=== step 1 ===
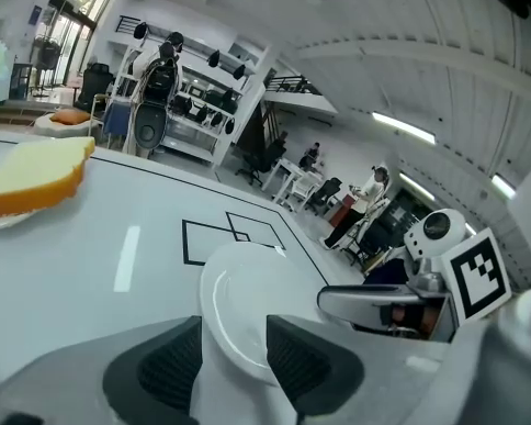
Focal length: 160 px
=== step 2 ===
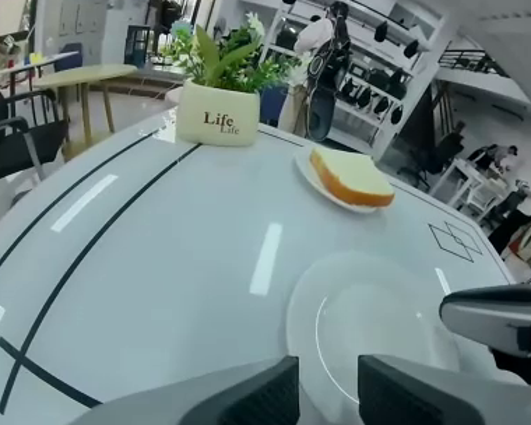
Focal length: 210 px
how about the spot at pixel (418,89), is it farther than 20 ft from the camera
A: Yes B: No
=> B
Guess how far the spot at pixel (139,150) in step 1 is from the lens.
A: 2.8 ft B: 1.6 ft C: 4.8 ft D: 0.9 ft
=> C
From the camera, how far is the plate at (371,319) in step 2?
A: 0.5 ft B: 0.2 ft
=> A
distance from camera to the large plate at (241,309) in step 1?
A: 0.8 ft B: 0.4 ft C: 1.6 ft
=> B
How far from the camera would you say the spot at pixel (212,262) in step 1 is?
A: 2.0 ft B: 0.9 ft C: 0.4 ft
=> C
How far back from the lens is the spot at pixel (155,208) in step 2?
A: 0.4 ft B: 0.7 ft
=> B
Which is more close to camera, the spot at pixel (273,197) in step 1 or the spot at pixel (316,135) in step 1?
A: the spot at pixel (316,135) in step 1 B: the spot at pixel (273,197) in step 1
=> B
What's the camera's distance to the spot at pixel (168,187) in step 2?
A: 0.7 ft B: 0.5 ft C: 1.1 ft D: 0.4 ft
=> A
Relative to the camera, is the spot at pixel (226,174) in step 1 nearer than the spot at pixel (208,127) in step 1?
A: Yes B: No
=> B
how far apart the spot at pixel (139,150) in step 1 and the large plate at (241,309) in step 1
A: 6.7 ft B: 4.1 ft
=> A
